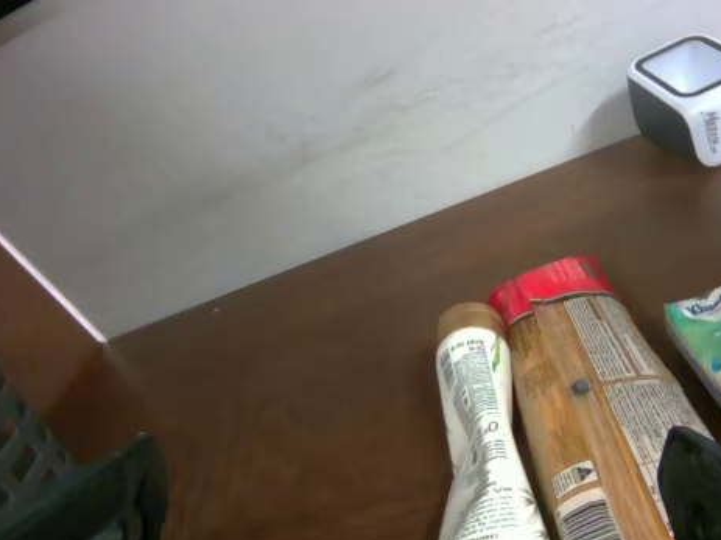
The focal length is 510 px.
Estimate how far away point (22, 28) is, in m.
0.520
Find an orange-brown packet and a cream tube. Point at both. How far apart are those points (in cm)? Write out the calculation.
Orange-brown packet: pixel (601, 388), depth ~ 25.8 cm
Cream tube: pixel (475, 420), depth ~ 26.6 cm
Gap across the image ~ 6.6 cm
Depth gap = 26.6 - 25.8 = 0.8 cm
Distance = sqrt(gap across the image**2 + depth gap**2) = sqrt(6.6**2 + 0.8**2) = 6.6 cm
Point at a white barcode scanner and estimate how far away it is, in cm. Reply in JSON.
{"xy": [707, 95], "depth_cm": 43.4}
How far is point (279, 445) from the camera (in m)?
0.382
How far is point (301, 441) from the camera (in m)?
0.377
